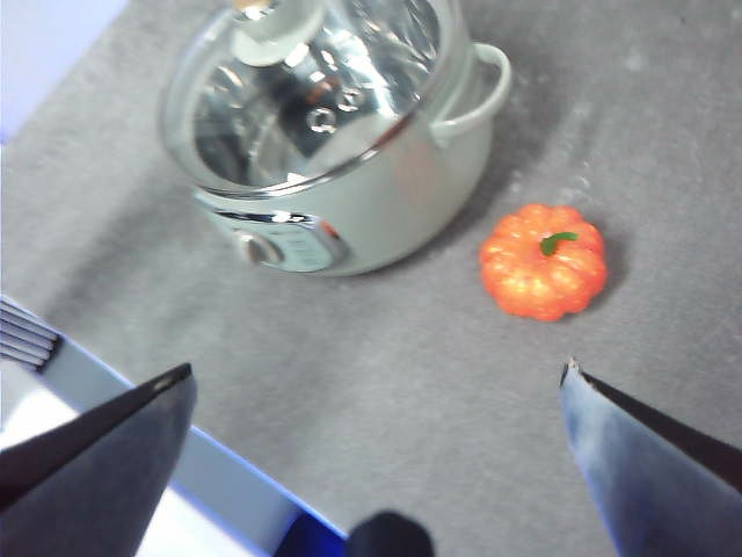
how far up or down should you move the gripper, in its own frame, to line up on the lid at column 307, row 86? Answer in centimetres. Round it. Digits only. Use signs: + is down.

-6

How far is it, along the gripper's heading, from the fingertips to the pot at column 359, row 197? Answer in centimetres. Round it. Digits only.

22

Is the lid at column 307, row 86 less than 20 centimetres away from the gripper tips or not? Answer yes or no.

No.

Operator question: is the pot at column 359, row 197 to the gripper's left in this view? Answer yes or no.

Yes.

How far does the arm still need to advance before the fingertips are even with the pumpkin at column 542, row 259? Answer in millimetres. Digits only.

206

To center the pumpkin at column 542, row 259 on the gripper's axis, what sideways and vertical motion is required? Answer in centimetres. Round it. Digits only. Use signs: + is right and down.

11, 4

